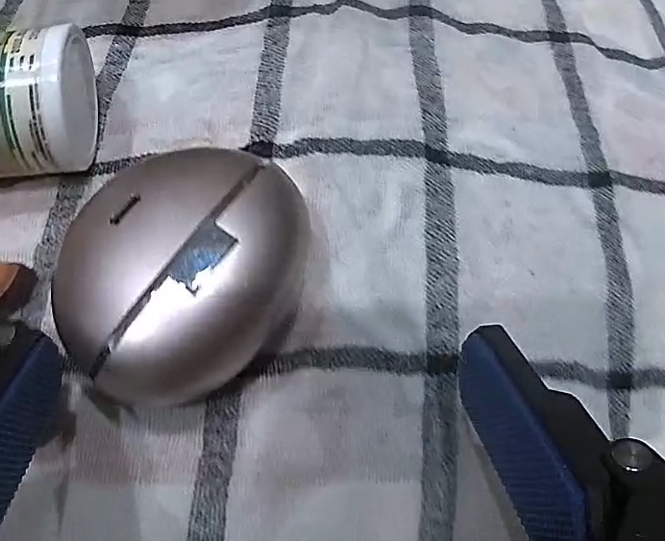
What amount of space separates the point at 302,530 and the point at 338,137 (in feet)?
0.334

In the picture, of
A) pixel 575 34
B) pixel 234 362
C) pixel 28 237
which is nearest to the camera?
pixel 234 362

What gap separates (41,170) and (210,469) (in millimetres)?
84

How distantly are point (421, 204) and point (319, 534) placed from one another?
0.086 m

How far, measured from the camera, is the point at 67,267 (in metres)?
0.115

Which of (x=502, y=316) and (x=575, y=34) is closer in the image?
(x=502, y=316)

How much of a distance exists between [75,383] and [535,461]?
100 millimetres

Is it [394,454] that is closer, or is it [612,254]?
[394,454]

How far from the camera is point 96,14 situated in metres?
0.175

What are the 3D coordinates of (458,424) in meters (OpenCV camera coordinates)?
(0.029, 0.036, 0.132)

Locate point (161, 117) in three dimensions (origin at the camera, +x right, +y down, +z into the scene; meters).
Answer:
(-0.048, -0.043, 0.159)

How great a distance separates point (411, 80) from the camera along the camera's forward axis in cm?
17.1

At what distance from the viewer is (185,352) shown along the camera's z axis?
0.364ft

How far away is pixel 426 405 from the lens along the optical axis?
133mm

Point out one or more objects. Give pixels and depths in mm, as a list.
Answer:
- silver egg-shaped case [183,274]: 111 mm

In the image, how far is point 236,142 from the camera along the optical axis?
15.8cm

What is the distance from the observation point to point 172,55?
169 millimetres

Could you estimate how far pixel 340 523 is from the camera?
0.121 metres
